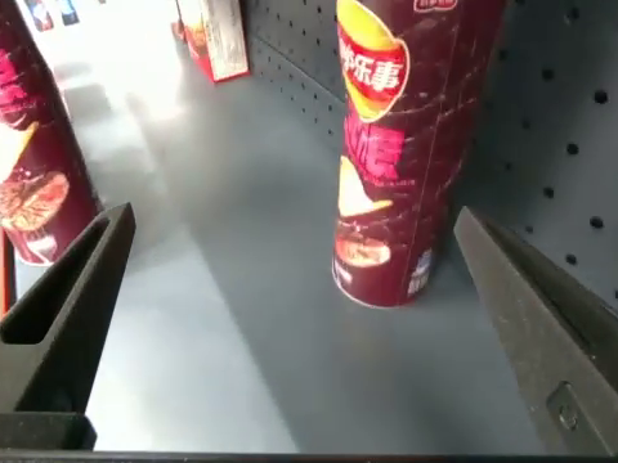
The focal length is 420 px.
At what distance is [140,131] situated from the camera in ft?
1.416

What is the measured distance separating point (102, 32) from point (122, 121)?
0.284 metres

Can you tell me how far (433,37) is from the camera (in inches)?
6.06

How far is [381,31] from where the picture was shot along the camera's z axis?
0.156 m

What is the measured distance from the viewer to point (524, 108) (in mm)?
207

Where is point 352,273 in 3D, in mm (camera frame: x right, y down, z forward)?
(26, 26, 265)

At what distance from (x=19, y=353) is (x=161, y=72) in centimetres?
52.0

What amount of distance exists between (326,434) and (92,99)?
1.510 feet

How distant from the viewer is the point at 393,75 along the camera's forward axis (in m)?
0.166

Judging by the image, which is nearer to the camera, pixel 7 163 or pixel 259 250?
pixel 7 163

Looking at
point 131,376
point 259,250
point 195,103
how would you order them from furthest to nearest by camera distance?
1. point 195,103
2. point 259,250
3. point 131,376

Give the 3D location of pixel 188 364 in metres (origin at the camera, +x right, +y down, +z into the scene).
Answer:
(-0.076, 0.084, 0.258)

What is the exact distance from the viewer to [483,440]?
227 millimetres

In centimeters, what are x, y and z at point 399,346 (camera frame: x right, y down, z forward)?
(5.5, 7.0, 26.3)

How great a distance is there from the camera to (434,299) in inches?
11.19

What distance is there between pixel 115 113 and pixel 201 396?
0.355 metres

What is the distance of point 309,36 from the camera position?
0.365m

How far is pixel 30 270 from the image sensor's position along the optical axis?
0.303 m

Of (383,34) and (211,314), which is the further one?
(211,314)

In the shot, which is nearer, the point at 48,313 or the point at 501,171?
the point at 48,313

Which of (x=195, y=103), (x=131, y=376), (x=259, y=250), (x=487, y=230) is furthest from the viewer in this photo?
(x=195, y=103)

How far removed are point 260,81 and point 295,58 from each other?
93 millimetres

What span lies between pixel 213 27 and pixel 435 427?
16.93 inches
